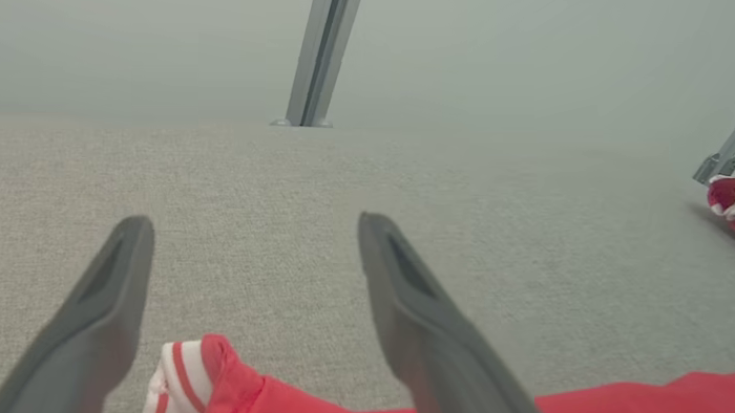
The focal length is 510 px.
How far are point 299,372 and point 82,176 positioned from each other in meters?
0.193

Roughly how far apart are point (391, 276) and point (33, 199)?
0.268m

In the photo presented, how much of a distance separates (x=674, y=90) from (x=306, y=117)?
2.473ft

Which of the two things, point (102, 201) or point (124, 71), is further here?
point (124, 71)

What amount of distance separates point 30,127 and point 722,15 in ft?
3.801

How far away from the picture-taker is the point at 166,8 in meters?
0.603

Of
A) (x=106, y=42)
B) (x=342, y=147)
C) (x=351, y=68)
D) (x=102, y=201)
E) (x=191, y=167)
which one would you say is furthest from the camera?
(x=351, y=68)

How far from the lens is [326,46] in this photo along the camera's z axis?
2.440ft

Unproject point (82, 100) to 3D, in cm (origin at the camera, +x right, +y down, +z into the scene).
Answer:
(-37.1, -14.0, 61.6)

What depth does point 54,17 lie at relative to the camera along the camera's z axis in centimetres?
54.7

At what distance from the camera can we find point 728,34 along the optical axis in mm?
1073

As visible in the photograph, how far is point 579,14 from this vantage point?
0.896 metres

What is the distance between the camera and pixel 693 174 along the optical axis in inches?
51.21

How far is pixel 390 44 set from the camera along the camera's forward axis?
78.4 centimetres

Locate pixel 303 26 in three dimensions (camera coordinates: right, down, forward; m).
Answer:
(-0.088, -0.249, 0.702)

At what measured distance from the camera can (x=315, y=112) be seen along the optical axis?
797 mm

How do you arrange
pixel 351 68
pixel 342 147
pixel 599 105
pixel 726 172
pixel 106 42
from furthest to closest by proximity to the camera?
pixel 726 172, pixel 599 105, pixel 351 68, pixel 106 42, pixel 342 147

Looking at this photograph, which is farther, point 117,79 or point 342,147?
point 117,79

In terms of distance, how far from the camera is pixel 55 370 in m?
0.063

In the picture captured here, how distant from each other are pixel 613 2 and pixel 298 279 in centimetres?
85.4

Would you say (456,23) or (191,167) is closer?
(191,167)

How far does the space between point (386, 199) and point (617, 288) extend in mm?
160

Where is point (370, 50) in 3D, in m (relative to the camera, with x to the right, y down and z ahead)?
(0.002, -0.232, 0.777)
